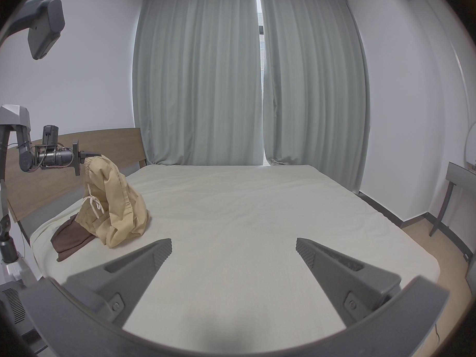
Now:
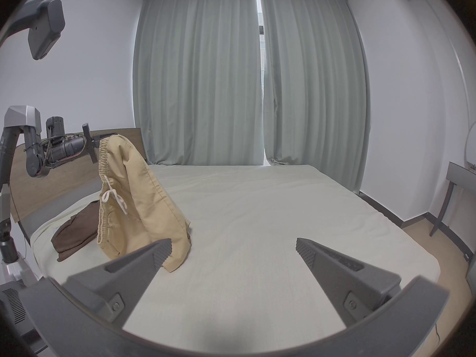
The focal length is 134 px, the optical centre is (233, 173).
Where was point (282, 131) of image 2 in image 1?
[281, 131]
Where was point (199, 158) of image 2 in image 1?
[199, 158]
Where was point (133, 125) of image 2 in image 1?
[133, 125]
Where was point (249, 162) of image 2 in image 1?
[249, 162]
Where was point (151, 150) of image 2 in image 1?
[151, 150]
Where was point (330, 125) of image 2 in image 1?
[330, 125]
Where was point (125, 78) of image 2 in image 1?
[125, 78]
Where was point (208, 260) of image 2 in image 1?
[208, 260]
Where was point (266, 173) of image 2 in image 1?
[265, 174]
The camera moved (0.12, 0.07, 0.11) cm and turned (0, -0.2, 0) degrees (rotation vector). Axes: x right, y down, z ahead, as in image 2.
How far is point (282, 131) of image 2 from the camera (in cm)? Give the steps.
In image 1: (281, 131)
Lens distortion: small
Without the rotation = (281, 131) rotated by (0, 0.2, 0) degrees = (282, 131)
Parallax in x = 282 - 282 = 0 px, too small to triangulate
Depth: about 130.5 cm
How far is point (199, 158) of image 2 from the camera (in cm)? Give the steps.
In image 1: (199, 158)
Lens distortion: small
Without the rotation = (199, 158) rotated by (0, 0.2, 0) degrees = (199, 158)
Parallax in x = 199 - 199 = 0 px, too small to triangulate
Depth: about 149.8 cm
